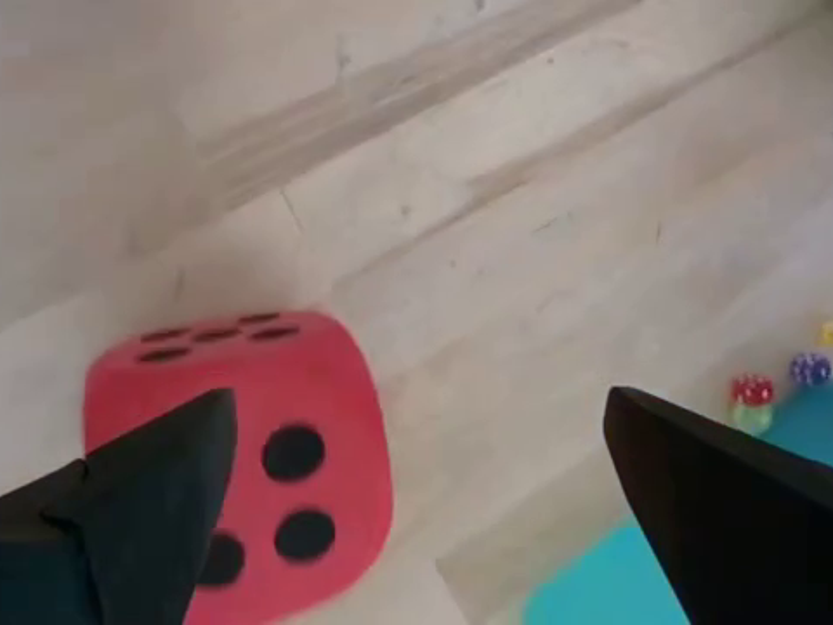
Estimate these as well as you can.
If a horizontal line sweeps up the photo from its bottom edge, which would it touch first, the purple die at pixel 811,370 or the red die at pixel 302,528? Answer: the red die
If you rotated the image a full 360 degrees, which side of the purple die at pixel 811,370 would the red die at pixel 302,528 be on, right or left? Answer: left
In a depth visualization where nearer surfaces are drawn brighter, which would appear darker, the red die at pixel 302,528 or the purple die at pixel 811,370? Answer: the purple die
If a tape measure were stretched from the red die at pixel 302,528 to the purple die at pixel 811,370, which way would it unroll in the image, right or left? Answer: right
